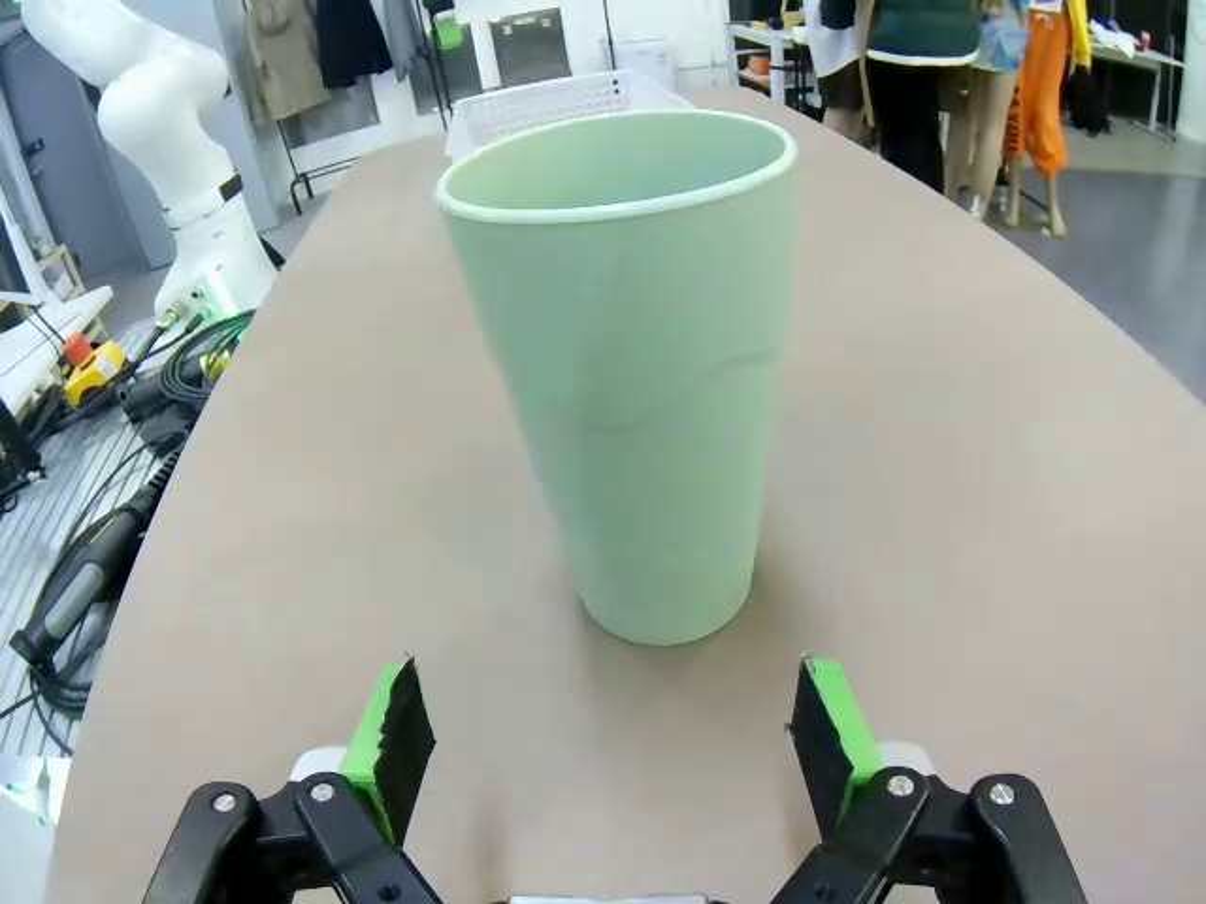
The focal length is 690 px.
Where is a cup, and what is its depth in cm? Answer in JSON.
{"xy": [632, 377], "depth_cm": 14.9}
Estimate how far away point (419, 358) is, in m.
0.404
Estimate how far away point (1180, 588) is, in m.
0.208
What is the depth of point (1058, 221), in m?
2.223
